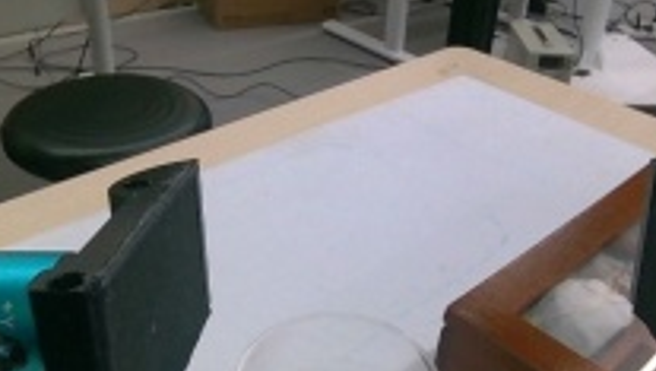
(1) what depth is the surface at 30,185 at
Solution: 168.9 cm
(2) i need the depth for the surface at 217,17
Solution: 264.1 cm
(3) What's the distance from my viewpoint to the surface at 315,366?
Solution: 25.8 cm
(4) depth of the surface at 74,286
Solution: 7.4 cm
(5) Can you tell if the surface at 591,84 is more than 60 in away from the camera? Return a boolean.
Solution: True
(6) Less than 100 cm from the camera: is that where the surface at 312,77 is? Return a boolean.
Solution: False
